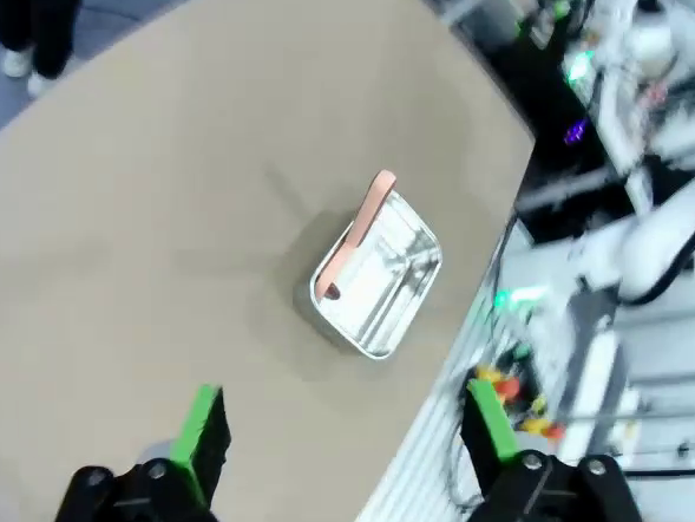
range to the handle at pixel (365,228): 0.42 meters.
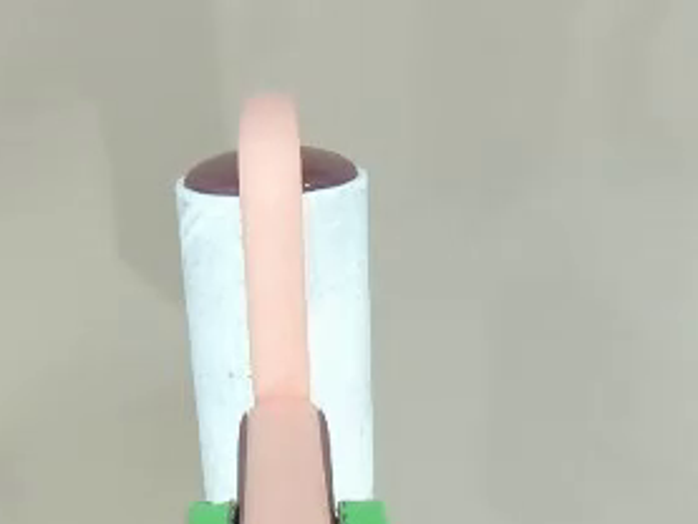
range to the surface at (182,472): 0.37 meters.
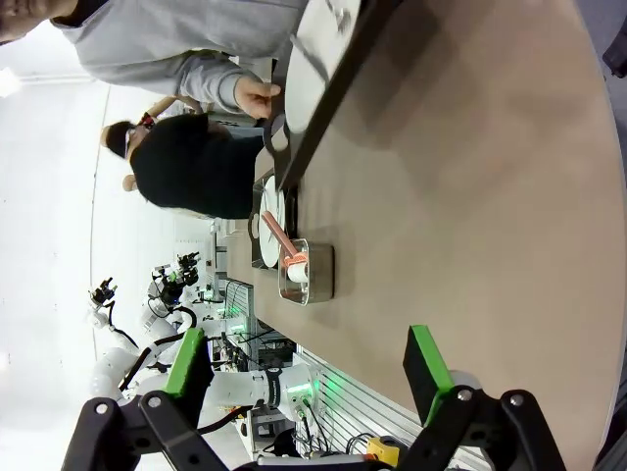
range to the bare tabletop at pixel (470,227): 0.36 meters.
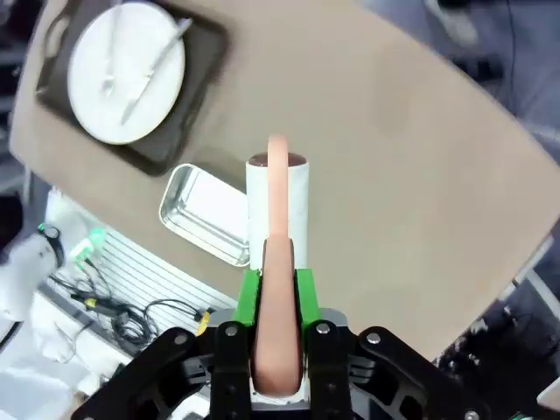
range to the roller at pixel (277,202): 0.18 meters.
